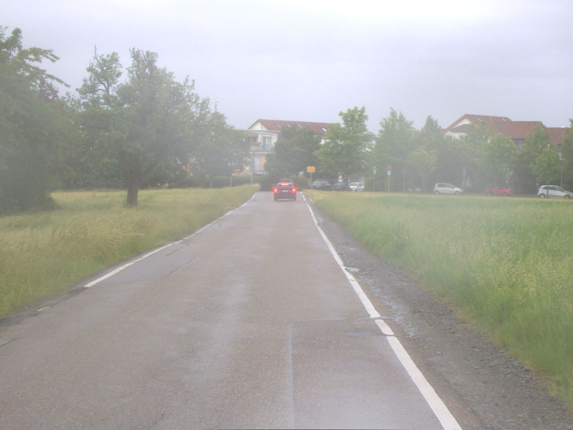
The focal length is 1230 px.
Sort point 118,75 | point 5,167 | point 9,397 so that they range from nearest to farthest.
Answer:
point 9,397
point 5,167
point 118,75

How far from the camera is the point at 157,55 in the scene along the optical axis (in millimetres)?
61668

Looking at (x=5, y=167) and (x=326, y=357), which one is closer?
(x=326, y=357)

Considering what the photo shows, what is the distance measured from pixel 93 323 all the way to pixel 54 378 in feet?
13.0

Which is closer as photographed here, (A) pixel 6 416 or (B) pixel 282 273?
(A) pixel 6 416

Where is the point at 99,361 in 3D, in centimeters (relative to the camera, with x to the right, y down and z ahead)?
(-166, 128, 1085)

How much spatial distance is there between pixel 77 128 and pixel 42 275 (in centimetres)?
3365

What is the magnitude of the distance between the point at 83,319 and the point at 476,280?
5.36 meters

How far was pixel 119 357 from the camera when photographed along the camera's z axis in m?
11.1

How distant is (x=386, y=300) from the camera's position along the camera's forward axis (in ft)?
57.1

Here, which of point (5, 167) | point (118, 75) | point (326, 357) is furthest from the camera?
point (118, 75)

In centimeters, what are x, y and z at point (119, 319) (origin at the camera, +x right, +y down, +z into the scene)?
(-195, 120, 1431)

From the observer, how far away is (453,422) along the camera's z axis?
839cm

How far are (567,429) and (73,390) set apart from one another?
3.66 m

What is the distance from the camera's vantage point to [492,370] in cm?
1105

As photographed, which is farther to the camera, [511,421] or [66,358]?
[66,358]

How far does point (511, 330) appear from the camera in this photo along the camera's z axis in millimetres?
12760

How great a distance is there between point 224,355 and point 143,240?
16.4 m

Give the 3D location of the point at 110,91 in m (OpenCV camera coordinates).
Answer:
(-9.19, -6.43, 64.16)

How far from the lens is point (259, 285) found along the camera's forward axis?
1894cm

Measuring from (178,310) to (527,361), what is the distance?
216 inches

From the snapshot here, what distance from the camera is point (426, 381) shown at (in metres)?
10.2

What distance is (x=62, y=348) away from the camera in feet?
38.7
